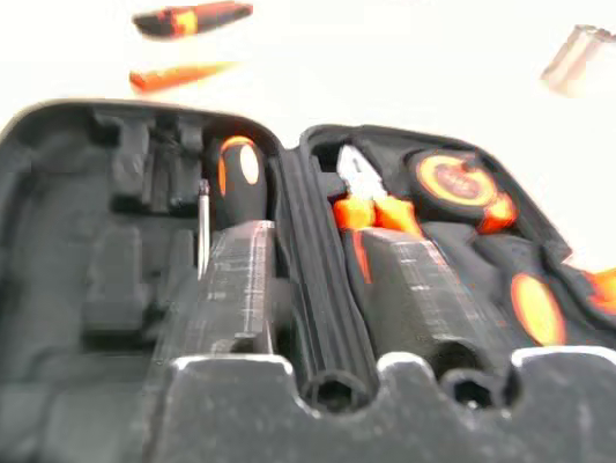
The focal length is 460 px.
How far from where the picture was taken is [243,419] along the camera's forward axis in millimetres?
48

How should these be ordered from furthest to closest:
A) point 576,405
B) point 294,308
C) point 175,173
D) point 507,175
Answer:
point 507,175
point 175,173
point 294,308
point 576,405

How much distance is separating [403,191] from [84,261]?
6.80 inches

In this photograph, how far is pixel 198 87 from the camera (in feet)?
1.125

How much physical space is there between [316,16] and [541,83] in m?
0.271

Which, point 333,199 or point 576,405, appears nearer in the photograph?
point 576,405

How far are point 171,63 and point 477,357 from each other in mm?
359

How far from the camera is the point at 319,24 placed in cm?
50.2

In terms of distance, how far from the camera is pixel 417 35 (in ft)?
1.827

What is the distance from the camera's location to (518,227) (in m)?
0.270

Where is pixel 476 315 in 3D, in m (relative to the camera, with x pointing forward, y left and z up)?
(0.074, -0.027, -0.013)

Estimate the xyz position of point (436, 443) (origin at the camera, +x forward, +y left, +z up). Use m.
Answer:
(0.046, -0.013, -0.021)

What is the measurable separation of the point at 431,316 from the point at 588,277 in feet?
0.706

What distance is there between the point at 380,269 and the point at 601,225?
0.327m

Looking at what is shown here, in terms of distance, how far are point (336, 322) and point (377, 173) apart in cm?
11.8

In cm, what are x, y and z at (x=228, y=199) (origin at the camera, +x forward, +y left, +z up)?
(22.4, 3.9, 1.6)

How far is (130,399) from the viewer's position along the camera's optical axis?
0.489 ft

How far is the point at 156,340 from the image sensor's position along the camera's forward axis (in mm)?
168

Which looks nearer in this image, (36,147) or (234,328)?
(234,328)

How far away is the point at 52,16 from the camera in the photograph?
0.369 metres

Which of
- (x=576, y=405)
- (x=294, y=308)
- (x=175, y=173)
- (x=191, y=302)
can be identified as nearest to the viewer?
(x=576, y=405)

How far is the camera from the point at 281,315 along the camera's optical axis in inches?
7.29

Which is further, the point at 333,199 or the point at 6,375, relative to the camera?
the point at 333,199
